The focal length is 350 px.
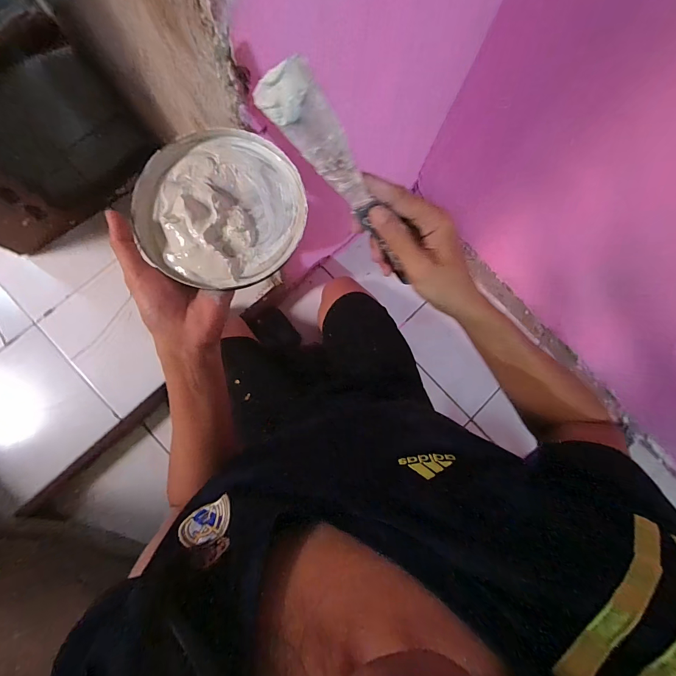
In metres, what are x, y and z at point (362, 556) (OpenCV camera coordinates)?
(0.014, 0.125, 0.202)

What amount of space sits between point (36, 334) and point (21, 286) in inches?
4.67

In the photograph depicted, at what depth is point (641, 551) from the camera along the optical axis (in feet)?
0.588

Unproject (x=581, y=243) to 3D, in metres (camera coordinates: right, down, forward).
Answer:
(0.552, -0.214, 0.796)

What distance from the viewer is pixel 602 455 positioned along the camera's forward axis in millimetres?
302

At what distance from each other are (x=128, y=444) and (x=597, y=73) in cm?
118.4

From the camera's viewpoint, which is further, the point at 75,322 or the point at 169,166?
the point at 75,322

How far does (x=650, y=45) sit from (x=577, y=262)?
1.390 feet

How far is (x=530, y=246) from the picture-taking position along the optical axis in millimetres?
931

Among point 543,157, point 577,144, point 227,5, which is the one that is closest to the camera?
point 227,5

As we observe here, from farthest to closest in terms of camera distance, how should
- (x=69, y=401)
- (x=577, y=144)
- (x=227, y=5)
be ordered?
(x=69, y=401) → (x=577, y=144) → (x=227, y=5)

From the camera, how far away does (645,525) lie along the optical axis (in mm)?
192

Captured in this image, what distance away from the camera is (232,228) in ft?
1.027

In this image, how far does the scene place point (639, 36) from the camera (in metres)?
0.511

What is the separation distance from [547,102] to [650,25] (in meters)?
0.207

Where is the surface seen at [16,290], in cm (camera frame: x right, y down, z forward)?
(-74.1, -10.9, 81.0)

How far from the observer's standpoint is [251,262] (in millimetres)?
314

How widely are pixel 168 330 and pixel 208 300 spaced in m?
0.041

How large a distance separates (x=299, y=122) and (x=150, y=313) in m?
0.188

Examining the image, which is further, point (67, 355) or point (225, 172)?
point (67, 355)

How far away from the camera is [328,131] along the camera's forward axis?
0.810 ft

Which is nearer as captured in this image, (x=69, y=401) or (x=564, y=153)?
(x=564, y=153)

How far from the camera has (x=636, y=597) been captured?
0.158 meters
